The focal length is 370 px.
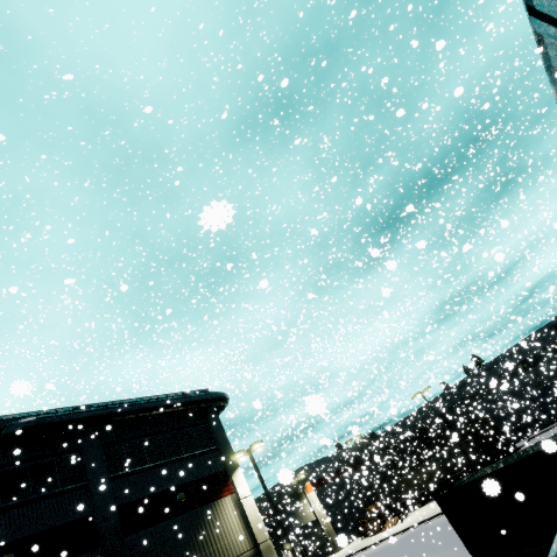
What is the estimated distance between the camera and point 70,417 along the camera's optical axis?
57.9 ft

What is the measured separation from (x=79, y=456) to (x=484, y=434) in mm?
46901

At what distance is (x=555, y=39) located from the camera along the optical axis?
14.5 metres

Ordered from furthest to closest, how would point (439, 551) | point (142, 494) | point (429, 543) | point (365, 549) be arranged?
point (365, 549), point (429, 543), point (439, 551), point (142, 494)

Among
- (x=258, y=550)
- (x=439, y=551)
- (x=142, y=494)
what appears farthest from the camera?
(x=439, y=551)

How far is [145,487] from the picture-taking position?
61.1 ft

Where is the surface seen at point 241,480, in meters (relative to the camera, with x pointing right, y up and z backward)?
(-2.35, -12.61, -22.14)

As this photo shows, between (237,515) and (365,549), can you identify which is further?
(365,549)

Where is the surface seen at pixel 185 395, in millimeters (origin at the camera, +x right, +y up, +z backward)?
(-5997, -7551, -23075)

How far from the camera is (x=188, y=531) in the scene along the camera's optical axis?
18322 mm

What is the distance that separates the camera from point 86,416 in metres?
18.2

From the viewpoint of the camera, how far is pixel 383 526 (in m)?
42.4

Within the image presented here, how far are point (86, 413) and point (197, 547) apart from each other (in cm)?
897

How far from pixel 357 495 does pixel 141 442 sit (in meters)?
44.9

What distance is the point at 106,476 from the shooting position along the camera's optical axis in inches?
698

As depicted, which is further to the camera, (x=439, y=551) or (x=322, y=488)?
(x=322, y=488)

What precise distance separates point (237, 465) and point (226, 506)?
101 inches

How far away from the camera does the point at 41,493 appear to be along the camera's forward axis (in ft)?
52.1

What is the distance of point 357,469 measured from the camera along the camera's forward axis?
57474 millimetres

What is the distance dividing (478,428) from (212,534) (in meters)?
35.9

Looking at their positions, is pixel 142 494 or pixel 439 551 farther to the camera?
pixel 439 551

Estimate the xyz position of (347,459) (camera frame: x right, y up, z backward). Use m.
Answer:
(10.90, -29.21, -58.05)

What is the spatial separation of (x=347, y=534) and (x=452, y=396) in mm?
26897
